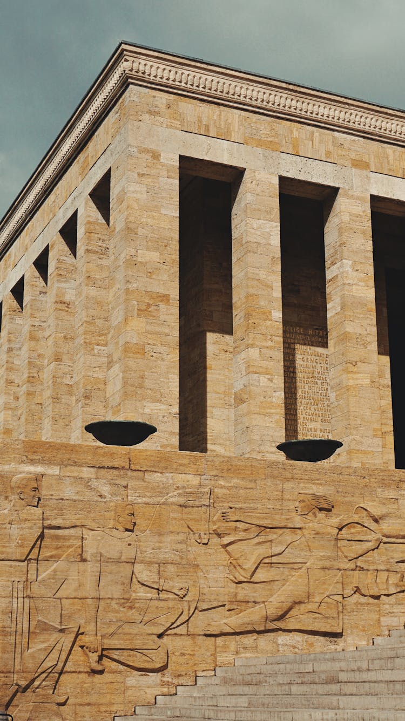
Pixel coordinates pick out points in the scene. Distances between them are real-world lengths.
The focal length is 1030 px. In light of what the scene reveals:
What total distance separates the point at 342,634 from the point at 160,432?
5.56 m

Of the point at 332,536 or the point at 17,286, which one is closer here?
the point at 332,536

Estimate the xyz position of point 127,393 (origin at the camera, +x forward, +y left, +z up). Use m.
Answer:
(19.58, 1.42, -0.63)

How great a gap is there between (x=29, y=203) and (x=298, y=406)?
9.41 m

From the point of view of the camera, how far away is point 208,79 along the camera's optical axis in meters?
22.4

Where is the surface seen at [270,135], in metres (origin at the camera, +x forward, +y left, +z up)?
(22.91, -1.52, 5.01)

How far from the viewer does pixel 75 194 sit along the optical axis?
24.6 metres

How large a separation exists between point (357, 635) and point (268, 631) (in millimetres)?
1475

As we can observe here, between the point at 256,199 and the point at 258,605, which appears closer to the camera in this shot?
the point at 258,605

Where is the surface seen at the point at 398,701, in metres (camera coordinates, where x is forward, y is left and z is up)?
(10.28, -1.96, -3.41)

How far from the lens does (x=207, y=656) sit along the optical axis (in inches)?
585

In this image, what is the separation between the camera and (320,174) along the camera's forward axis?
23.1m

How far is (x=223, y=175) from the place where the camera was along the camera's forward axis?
22.8m

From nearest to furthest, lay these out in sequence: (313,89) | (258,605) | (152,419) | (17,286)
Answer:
(258,605) → (152,419) → (313,89) → (17,286)

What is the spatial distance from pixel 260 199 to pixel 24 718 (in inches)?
489

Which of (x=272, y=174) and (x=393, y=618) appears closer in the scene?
(x=393, y=618)

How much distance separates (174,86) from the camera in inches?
867

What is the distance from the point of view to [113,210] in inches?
848

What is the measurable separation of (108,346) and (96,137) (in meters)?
5.43

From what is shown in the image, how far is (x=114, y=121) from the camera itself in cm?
2228

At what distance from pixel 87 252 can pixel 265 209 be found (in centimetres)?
416

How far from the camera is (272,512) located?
52.1 feet

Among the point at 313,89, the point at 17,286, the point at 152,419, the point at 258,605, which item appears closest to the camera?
the point at 258,605
